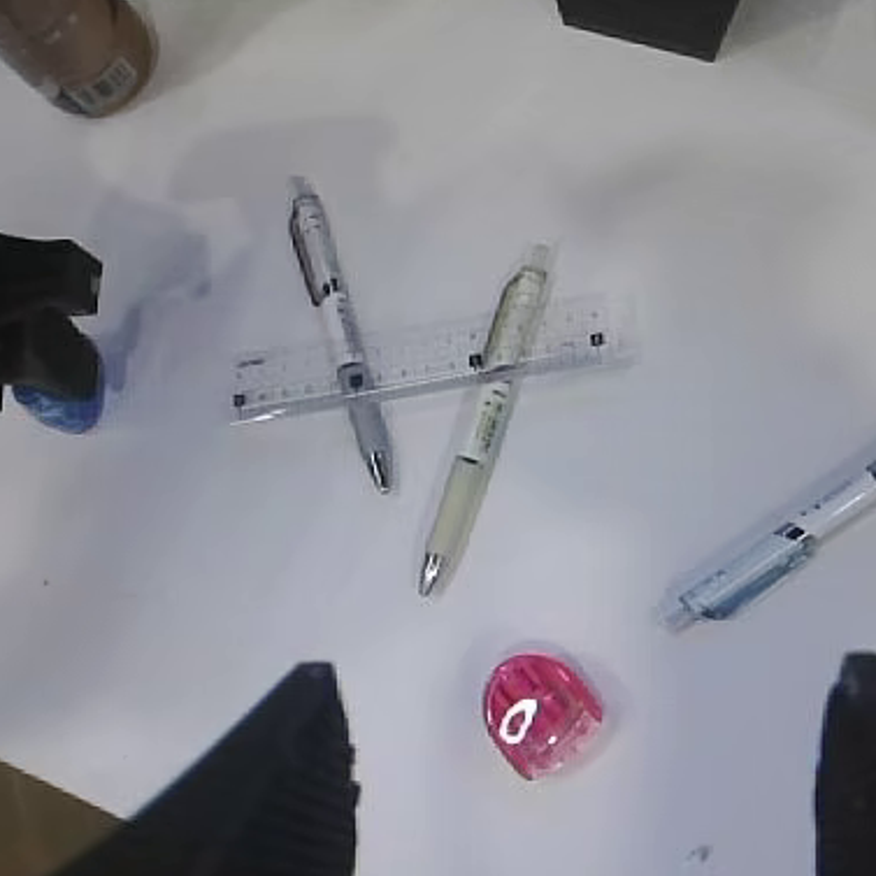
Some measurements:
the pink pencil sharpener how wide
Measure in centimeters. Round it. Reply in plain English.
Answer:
I'd say 4 cm.
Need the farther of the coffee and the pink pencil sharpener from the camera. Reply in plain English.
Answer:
The coffee is more distant.
